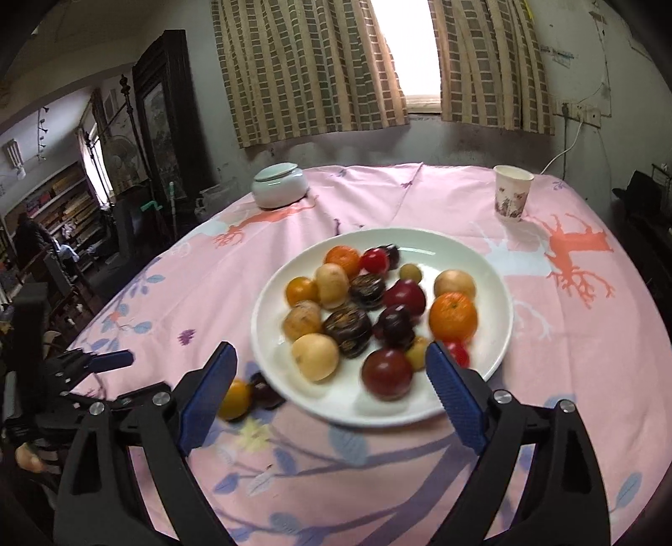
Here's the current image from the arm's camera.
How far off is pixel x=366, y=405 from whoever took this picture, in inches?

Estimated at 7.1 in.

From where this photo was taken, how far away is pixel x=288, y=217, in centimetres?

Roughly 50.2 cm from the viewpoint.

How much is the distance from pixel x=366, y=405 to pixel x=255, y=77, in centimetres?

That's roughly 138.9 cm.

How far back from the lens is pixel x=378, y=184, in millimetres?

Around 565 mm.

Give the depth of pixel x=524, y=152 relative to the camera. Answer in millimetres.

Its depth is about 770 mm.

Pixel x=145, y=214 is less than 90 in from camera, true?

Yes

